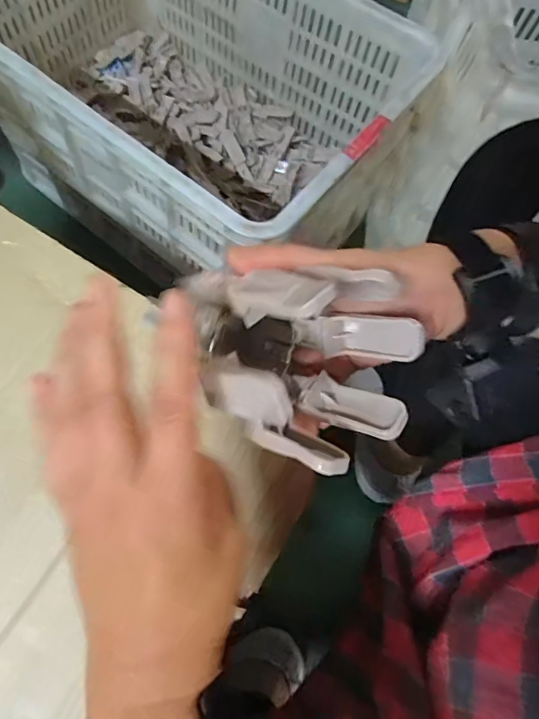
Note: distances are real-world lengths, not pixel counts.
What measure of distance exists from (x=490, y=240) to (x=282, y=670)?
488mm

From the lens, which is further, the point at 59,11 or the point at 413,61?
the point at 59,11

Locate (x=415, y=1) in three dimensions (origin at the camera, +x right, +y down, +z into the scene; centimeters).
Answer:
(21.6, -54.5, 72.7)

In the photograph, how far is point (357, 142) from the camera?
506 mm

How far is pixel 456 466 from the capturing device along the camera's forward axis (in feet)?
1.36

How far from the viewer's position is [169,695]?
0.18m

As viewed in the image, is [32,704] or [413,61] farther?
[413,61]

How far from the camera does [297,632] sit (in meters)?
0.62

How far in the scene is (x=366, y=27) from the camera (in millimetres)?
589

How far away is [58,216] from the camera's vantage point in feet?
2.57

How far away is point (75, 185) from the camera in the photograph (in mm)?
658

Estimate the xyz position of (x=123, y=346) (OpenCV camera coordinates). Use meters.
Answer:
(-0.059, -0.006, 0.185)

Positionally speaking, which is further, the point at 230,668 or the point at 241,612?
the point at 230,668

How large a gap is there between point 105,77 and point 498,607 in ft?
2.82

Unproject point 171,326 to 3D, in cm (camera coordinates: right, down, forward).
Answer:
(-3.8, -1.3, 17.8)

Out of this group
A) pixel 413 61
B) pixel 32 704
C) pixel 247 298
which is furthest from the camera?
pixel 413 61

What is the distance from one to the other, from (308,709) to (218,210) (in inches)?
17.34

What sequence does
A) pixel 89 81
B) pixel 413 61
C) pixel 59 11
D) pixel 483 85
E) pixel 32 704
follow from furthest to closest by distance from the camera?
1. pixel 89 81
2. pixel 59 11
3. pixel 413 61
4. pixel 483 85
5. pixel 32 704

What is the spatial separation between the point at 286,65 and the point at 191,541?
73.4cm

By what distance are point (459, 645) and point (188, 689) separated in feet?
0.68

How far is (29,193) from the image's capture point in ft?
2.54

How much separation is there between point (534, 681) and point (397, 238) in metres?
0.54

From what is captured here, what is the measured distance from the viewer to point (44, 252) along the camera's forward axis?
43.4 cm
